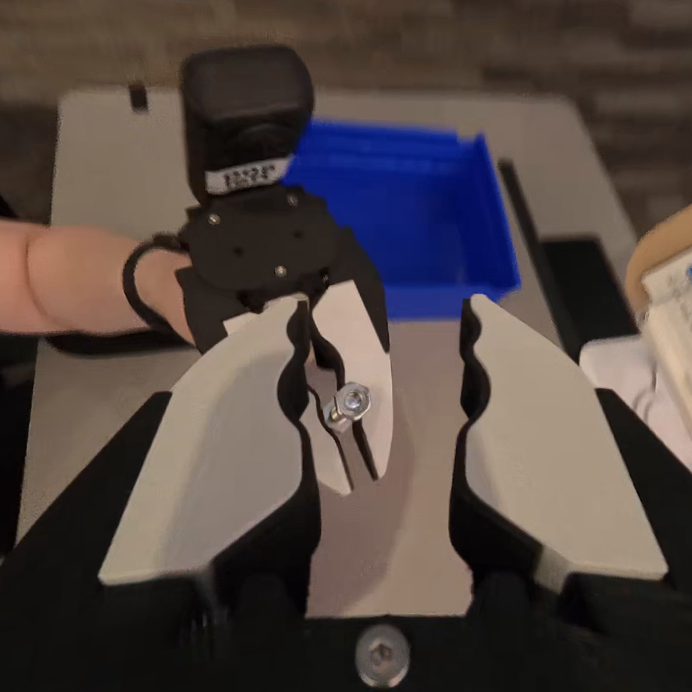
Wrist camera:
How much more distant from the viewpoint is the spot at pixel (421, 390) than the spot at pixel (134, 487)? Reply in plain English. Depth difference is 0.444 m.
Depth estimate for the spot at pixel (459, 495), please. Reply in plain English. The camera is 0.073 m from the spot at pixel (459, 495).
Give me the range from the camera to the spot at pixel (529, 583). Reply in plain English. I'd say 0.065 m.
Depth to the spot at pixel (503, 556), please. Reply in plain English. Roughly 0.068 m from the viewpoint.
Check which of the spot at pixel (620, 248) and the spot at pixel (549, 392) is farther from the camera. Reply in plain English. It would be the spot at pixel (620, 248).
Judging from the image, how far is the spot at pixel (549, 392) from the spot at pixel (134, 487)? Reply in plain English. It's about 0.075 m.
